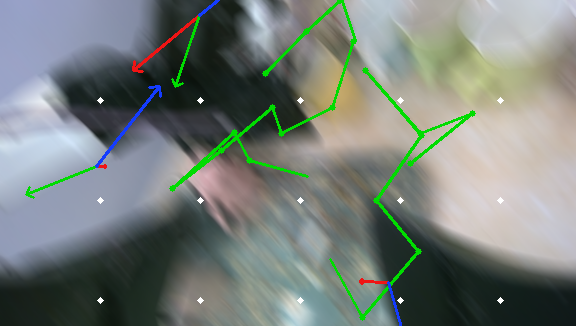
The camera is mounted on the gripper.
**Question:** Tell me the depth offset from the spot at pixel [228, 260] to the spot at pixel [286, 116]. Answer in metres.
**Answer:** -0.145 metres

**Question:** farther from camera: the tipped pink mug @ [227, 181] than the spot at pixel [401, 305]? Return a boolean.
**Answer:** True

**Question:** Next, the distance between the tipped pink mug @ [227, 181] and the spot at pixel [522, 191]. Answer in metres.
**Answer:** 0.395 metres

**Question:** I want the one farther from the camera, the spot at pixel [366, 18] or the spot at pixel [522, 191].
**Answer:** The spot at pixel [366, 18]

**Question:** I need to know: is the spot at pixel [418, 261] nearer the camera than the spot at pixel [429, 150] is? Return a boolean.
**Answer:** True

